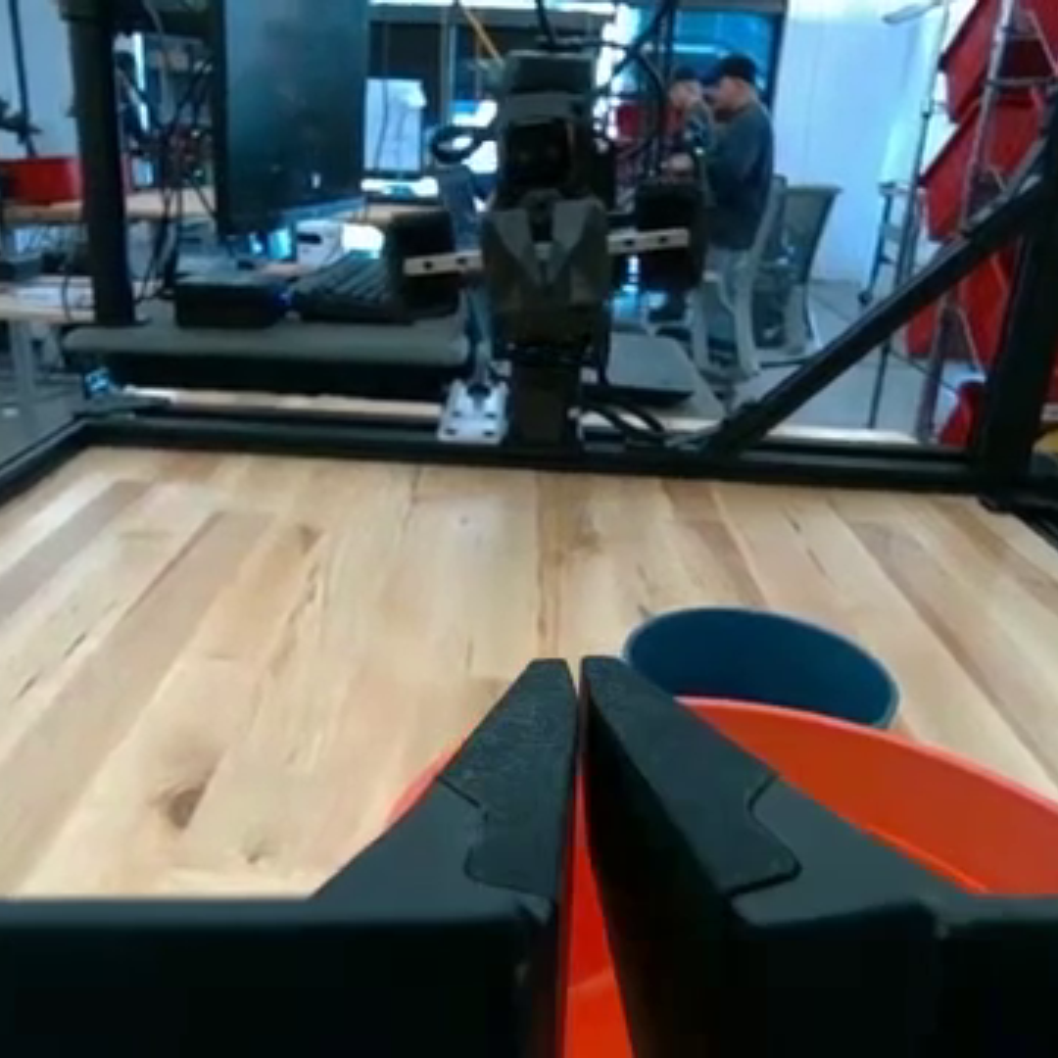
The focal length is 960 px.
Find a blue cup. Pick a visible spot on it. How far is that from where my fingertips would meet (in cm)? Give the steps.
Where the fingertips would meet: pixel (581, 705), depth ~ 11.0 cm
Blue cup: pixel (715, 650), depth ~ 31.5 cm
Ahead = object depth - fingertip depth = 31.5 - 11.0 = 20.5 cm
Right of the fingertips ~ 6.3 cm
Down from the fingertips ~ 1.8 cm
Straight-line distance = sqrt(ahead**2 + right**2 + down**2) = sqrt(20.5**2 + 6.3**2 + 1.8**2) = 21.5 cm
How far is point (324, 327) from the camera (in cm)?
118.5
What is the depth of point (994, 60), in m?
2.348
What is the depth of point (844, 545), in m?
0.647
